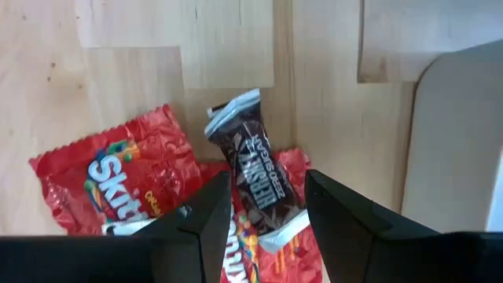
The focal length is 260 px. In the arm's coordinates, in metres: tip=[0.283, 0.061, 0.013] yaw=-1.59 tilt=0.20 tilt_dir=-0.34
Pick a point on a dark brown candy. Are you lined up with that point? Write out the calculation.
Dark brown candy: pixel (255, 160)
Going straight down, the gripper lands at: (272, 177)
Error right in the image ≈ -0.007 m
Error up in the image ≈ 0.008 m
Image right, in the arm's axes = (cos(yaw), sin(yaw)) = (cos(-1.59), sin(-1.59)) = (-0.019, -1.000)
Image up, in the arm's axes = (-sin(yaw), cos(yaw)) = (1.000, -0.019)
Move = error right · image right + error up · image up = -0.007 · (-0.019, -1.000) + 0.008 · (1.000, -0.019) = (0.008, 0.007) m
Target = tip + move = (0.283, 0.061) + (0.008, 0.007) = (0.291, 0.068) m
Length of the move = √(0.008² + 0.007²) = 0.011 m
Lined up (within 0.02 m)? 0.011 < 0.02, so yes
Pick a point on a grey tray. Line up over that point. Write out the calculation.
Grey tray: pixel (456, 134)
Going straight down, the gripper lands at: (272, 177)
Error right in the image ≈ 0.081 m
Error up in the image ≈ 0.021 m
Image right, in the arm's axes = (cos(yaw), sin(yaw)) = (cos(-1.59), sin(-1.59)) = (-0.019, -1.000)
Image up, in the arm's axes = (-sin(yaw), cos(yaw)) = (1.000, -0.019)
Move = error right · image right + error up · image up = 0.081 · (-0.019, -1.000) + 0.021 · (1.000, -0.019) = (0.019, -0.081) m
Target = tip + move = (0.283, 0.061) + (0.019, -0.081) = (0.302, -0.020) m
Length of the move = √(0.019² + (-0.081)²) = 0.083 m
Already lined up (within 0.02 m)? 0.083 ≥ 0.02, so no
